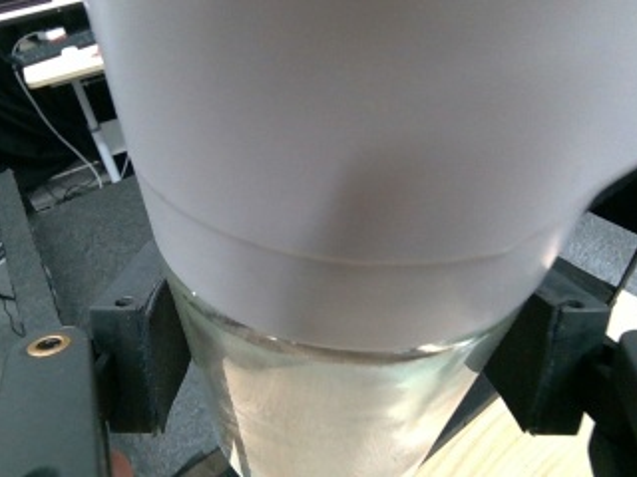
Ranking the point at (544, 330) and the point at (22, 142) by depth, the farther comes out as the point at (22, 142).
The point at (273, 36) and the point at (251, 315) differ in depth, and the closer of them is the point at (273, 36).
As the crow flies, the point at (546, 159) to the point at (22, 142) is 2340 mm.
As far as I can tell, the point at (546, 159) is 45 mm from the camera.
The straight-line distance between the point at (355, 372) and the point at (528, 356) is 37 mm.
From the lens, the point at (528, 356) is about 81 mm away.
The camera is separated from the point at (355, 372) by 64 mm.
